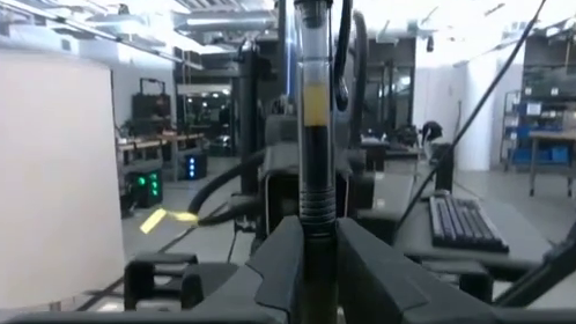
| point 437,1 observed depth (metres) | 5.07 |
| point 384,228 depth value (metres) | 0.89 |
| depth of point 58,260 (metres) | 0.38 |
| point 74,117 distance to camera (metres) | 0.38 |
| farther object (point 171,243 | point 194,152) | point 194,152 |
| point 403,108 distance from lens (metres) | 5.30 |
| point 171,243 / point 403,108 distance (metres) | 3.62 |
